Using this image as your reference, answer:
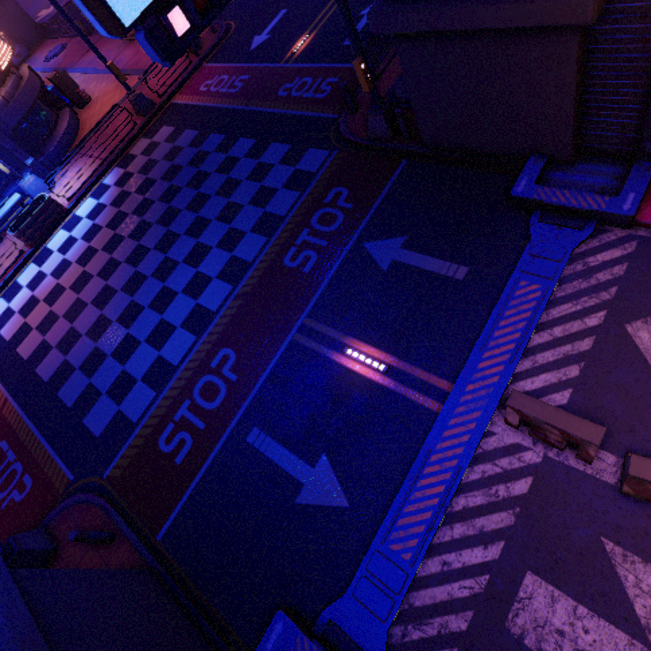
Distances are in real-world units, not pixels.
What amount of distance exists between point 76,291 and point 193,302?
5.91 m

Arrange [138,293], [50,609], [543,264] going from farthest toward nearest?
[138,293]
[543,264]
[50,609]

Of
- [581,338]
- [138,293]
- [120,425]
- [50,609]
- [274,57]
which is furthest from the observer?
[274,57]

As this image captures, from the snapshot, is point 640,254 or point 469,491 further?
point 640,254

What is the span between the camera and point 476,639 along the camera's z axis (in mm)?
6941

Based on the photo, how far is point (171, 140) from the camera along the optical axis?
727 inches

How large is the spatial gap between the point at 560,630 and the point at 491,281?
6233 mm

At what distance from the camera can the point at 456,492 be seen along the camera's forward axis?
313 inches

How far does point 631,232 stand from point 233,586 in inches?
424

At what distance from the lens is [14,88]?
784 inches

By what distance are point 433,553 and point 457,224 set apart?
23.6ft

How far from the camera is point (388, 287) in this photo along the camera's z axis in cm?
1051

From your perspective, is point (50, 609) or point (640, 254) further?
point (640, 254)

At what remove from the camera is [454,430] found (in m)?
8.35

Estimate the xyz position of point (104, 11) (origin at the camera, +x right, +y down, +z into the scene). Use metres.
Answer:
(-3.36, -4.79, 6.39)

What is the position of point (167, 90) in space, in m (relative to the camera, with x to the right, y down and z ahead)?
(-7.68, -11.48, 20.61)

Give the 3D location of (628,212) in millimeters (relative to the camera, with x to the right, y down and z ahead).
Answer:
(6112, -2297, 8449)

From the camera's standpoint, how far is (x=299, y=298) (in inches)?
453

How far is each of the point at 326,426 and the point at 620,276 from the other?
22.1ft

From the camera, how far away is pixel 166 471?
10.8 metres

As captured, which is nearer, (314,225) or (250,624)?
(250,624)

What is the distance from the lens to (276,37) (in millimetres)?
19096

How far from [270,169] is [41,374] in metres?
10.2
